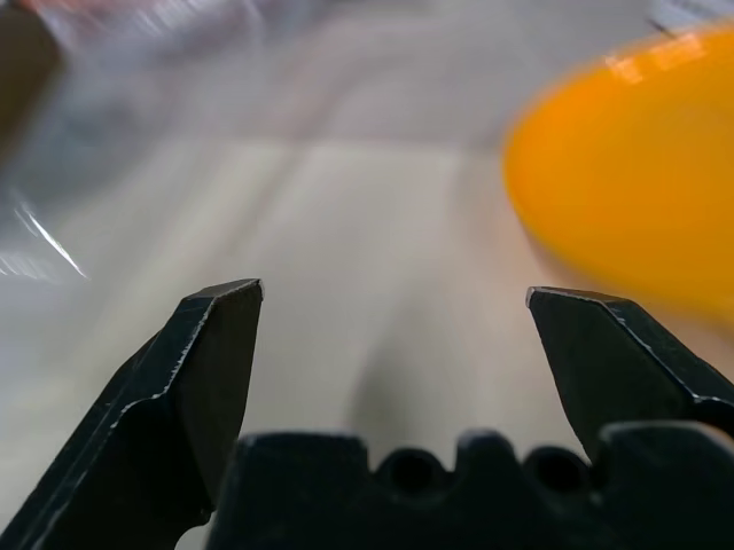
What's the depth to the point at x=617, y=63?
About 21.4 cm.

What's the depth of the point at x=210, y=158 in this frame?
About 27.1 cm.

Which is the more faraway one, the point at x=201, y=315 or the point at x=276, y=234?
The point at x=276, y=234.

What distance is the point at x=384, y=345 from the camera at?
About 15.3 cm.

